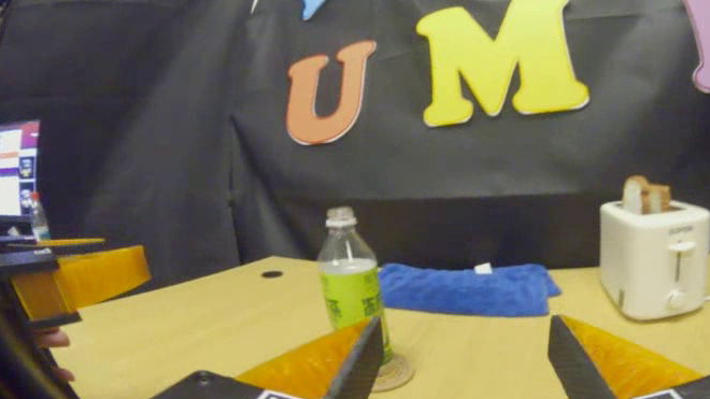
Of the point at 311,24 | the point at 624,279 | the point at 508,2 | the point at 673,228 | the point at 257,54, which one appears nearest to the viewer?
the point at 673,228

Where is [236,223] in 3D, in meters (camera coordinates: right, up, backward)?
(-0.458, -0.097, -1.291)

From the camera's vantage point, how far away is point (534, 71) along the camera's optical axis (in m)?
0.603

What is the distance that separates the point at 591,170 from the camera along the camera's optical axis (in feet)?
1.802

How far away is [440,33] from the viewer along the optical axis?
747 mm

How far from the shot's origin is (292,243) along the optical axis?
3.729 ft

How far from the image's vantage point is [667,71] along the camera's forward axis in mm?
409

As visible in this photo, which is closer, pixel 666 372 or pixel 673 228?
pixel 666 372

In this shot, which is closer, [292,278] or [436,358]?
[436,358]

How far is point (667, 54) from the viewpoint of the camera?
0.400 m

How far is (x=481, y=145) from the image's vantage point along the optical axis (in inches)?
27.50

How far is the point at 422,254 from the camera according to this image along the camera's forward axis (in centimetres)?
82.3

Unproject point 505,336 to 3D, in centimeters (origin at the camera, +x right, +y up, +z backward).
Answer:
(18.3, -20.3, -39.6)

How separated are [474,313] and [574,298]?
16.3cm

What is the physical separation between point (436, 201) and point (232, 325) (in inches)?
20.43

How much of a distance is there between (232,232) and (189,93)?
24.07 inches

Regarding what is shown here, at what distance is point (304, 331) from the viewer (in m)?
0.511

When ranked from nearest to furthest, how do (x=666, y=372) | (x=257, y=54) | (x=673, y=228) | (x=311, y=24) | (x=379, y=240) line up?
(x=666, y=372) → (x=673, y=228) → (x=379, y=240) → (x=311, y=24) → (x=257, y=54)

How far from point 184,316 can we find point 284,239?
0.583 meters

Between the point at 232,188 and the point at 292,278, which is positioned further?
the point at 232,188

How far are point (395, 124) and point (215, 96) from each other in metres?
0.816

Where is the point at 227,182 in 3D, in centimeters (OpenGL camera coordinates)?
(-48.7, 7.1, -127.4)

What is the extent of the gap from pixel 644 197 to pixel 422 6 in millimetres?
742
